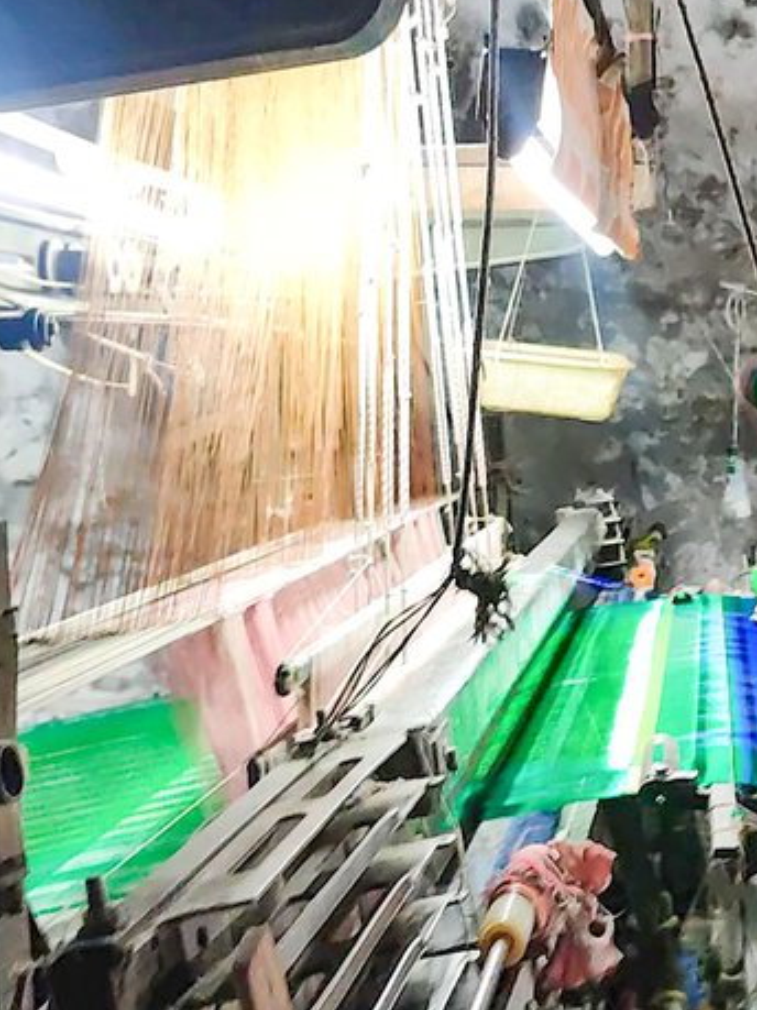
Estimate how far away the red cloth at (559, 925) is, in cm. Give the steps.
Edge pixels: (556, 839), (556, 993)
Real size ≈ 18.0 cm
Size in the image = 993 − 839 = 154 px
Focal length ≈ 1260 px
Distance from the camera = focal length × real size / size in the image = 1260 × 18.0 / 154 = 147.3 cm
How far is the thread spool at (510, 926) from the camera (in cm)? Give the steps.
Edge pixels: (515, 886), (491, 951)
Real size ≈ 7.3 cm
Size in the image = √((515 − 491)² + (951 − 886)²) = 69 px
Distance from the camera = focal length × real size / size in the image = 1260 × 7.3 / 69 = 133.3 cm
